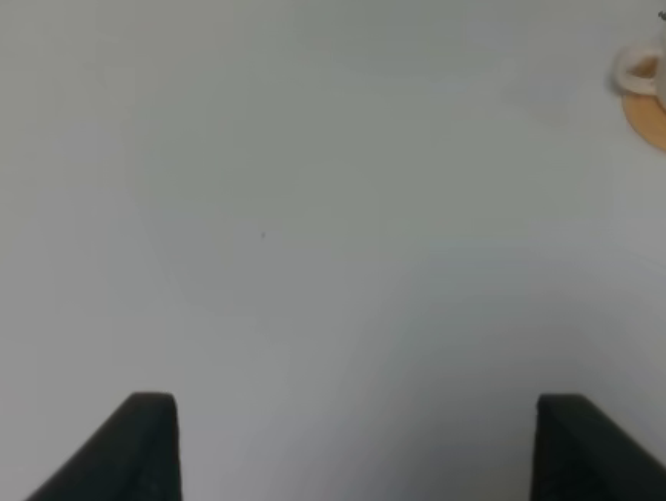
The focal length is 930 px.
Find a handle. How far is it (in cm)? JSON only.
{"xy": [633, 56], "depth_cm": 40.6}
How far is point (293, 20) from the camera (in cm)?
47.8
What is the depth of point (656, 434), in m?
0.332
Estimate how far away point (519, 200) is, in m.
0.397
